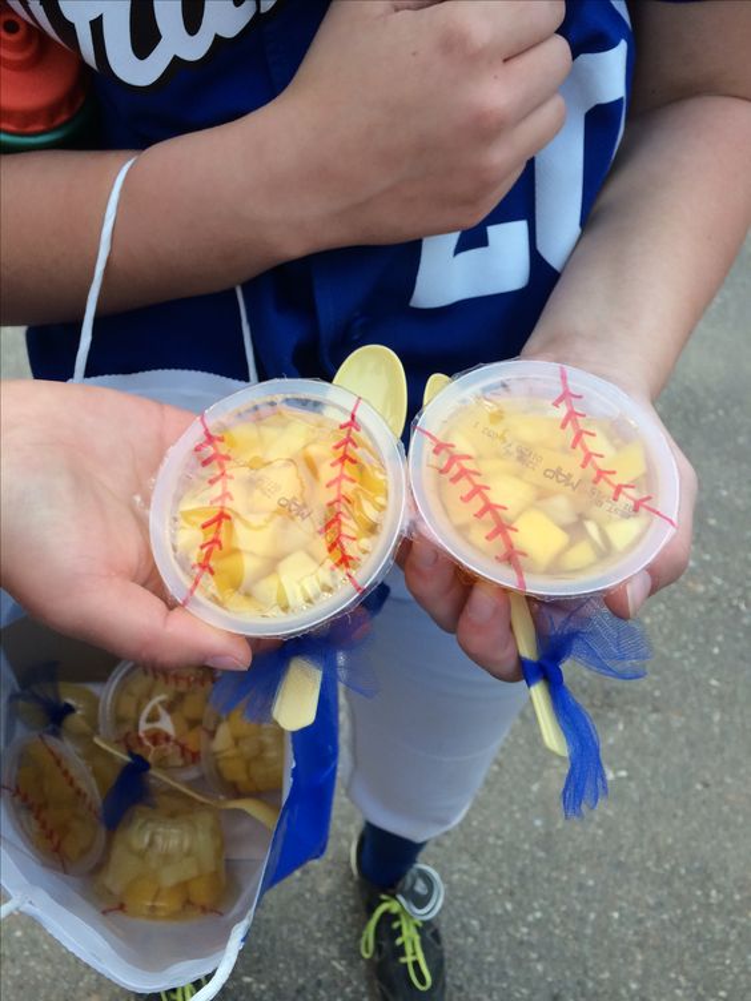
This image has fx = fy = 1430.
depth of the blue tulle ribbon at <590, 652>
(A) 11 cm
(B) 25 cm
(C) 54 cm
(C) 54 cm
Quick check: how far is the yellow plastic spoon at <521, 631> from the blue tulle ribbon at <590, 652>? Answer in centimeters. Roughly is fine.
3 cm
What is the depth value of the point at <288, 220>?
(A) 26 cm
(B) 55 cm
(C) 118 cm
(B) 55 cm
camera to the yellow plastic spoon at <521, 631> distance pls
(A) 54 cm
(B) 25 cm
(A) 54 cm
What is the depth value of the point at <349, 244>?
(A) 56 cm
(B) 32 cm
(A) 56 cm
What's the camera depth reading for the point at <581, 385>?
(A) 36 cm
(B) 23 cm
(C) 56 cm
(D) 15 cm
(C) 56 cm
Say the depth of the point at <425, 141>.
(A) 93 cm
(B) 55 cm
(B) 55 cm
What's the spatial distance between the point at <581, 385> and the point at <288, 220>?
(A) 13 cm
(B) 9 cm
(A) 13 cm
